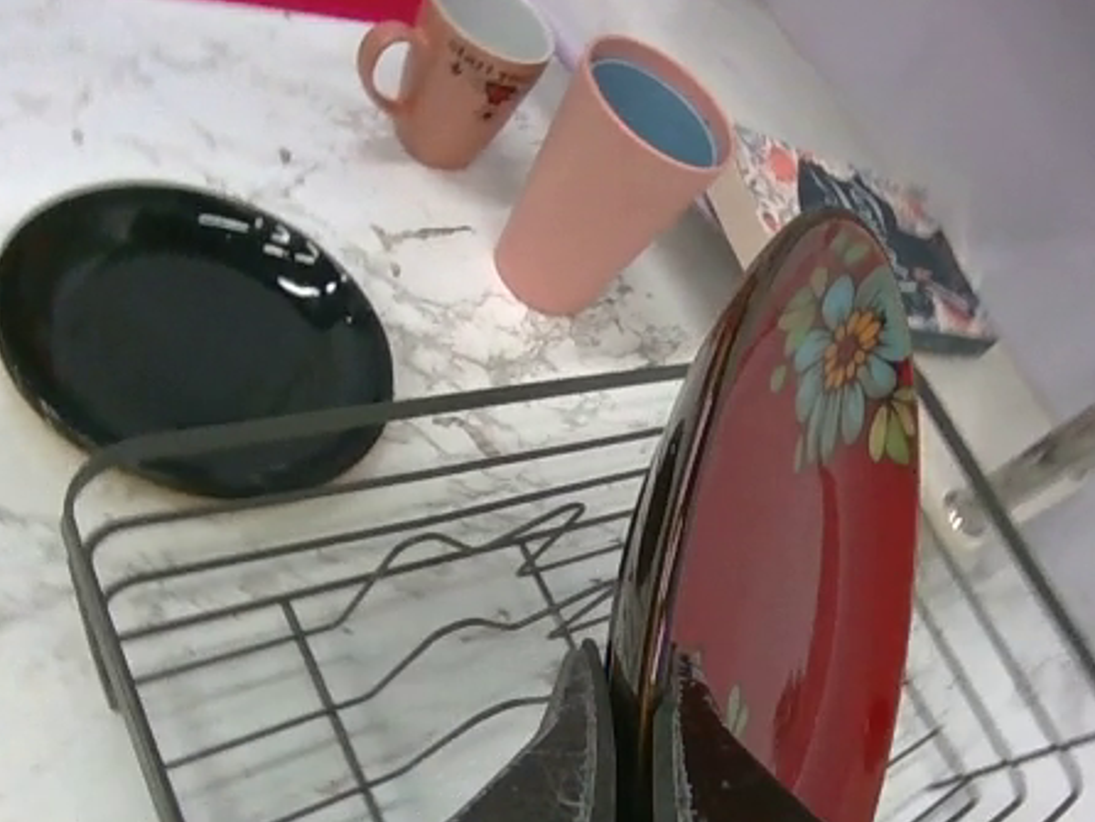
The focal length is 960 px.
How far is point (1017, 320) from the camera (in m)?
0.684
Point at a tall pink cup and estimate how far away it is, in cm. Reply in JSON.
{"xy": [627, 138], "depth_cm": 43.1}
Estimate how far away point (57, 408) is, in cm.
33.7
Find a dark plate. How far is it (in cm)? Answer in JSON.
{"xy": [158, 307], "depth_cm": 39.1}
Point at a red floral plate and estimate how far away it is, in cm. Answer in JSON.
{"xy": [769, 548], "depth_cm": 19.2}
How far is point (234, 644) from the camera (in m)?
0.356
